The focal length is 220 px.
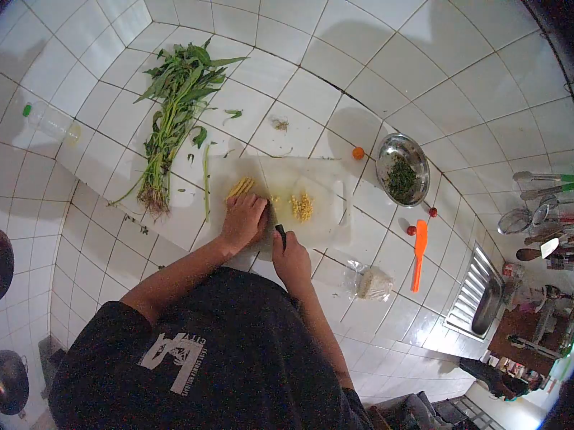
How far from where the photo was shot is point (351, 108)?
23.40 inches

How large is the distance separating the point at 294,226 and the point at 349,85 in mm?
456

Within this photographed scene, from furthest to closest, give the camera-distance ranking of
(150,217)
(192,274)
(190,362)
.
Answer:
(150,217), (192,274), (190,362)

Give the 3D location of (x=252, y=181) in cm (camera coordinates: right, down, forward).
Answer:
(-8.4, -8.3, 53.0)

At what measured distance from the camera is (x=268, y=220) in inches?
19.76

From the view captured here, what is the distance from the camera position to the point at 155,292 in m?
0.310

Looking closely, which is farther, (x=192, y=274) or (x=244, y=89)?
(x=244, y=89)

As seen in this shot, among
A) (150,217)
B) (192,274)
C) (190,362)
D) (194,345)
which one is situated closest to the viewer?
(190,362)

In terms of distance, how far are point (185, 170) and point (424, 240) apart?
75.9 cm

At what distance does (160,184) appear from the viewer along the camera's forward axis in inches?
19.19

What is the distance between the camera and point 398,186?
61.3 centimetres

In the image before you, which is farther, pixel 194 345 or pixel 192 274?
pixel 192 274

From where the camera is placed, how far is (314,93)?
0.571 meters

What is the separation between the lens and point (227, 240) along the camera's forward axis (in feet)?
1.529

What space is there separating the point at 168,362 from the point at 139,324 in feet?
0.475

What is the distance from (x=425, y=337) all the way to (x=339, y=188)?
0.722 metres

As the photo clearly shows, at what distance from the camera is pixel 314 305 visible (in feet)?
1.394

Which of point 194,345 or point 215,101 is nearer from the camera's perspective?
point 194,345

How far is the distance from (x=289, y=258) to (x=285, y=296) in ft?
0.291

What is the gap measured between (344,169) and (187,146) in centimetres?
42.2

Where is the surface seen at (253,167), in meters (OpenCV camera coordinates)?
(-0.081, -0.119, 0.531)

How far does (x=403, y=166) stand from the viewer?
609 mm

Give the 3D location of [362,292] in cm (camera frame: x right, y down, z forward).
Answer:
(21.5, 21.4, 56.5)
